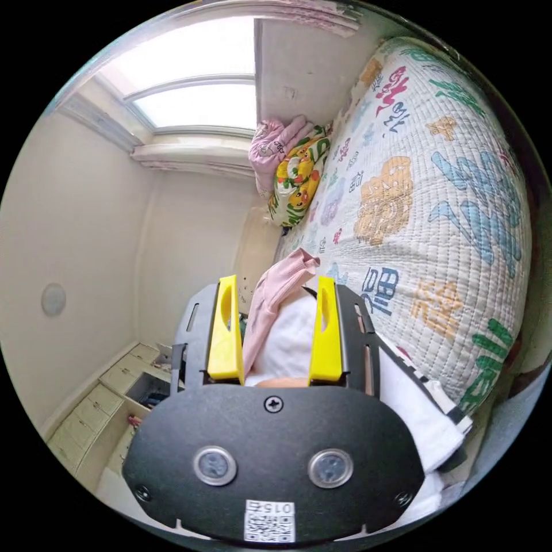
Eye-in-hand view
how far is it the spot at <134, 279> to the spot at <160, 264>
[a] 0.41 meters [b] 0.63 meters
b
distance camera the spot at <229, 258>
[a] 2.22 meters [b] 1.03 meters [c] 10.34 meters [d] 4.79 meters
a
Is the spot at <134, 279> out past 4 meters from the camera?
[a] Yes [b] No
b
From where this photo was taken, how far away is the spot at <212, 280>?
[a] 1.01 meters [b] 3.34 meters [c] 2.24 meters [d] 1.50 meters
c
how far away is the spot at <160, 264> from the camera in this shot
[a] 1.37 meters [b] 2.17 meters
b
